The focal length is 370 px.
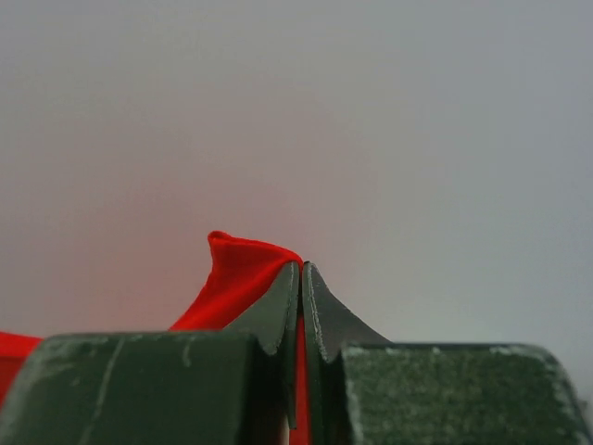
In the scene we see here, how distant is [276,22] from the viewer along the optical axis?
33.1 cm

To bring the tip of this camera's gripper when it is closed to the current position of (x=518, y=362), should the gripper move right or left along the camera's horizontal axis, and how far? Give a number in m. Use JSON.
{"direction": "right", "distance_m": 0.020}

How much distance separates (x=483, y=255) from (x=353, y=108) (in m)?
0.254

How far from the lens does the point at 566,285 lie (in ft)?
1.571

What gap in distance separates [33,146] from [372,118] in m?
0.390

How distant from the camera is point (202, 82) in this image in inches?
14.41

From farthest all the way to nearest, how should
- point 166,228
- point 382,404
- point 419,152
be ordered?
1. point 166,228
2. point 419,152
3. point 382,404

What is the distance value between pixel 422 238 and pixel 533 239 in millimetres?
135

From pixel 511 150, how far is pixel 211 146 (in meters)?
0.324

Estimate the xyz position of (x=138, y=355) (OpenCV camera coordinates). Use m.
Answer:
(-0.015, 0.011, 0.032)

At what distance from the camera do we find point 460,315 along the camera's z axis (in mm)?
525

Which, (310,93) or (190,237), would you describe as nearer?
(310,93)

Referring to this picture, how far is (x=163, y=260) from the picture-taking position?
505mm

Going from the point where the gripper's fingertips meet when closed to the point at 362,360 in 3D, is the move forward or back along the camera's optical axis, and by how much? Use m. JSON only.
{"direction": "back", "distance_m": 0.117}

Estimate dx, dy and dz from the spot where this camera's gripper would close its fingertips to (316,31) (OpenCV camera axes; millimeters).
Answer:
(13, -198, 184)

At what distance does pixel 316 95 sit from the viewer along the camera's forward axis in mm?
365

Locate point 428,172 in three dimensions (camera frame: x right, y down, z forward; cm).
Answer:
(13.8, -6.1, 40.4)

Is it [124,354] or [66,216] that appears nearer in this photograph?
[124,354]

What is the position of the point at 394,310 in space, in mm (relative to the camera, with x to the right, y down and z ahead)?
(131, 118, 527)

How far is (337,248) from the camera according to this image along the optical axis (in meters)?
0.471

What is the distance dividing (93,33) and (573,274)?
0.617 m

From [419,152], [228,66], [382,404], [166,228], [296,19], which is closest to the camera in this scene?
[382,404]

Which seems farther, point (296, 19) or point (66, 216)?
point (66, 216)

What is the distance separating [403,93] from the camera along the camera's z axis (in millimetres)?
358

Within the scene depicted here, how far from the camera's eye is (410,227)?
446 millimetres

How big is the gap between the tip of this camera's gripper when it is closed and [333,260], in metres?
0.337

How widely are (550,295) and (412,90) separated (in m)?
0.349
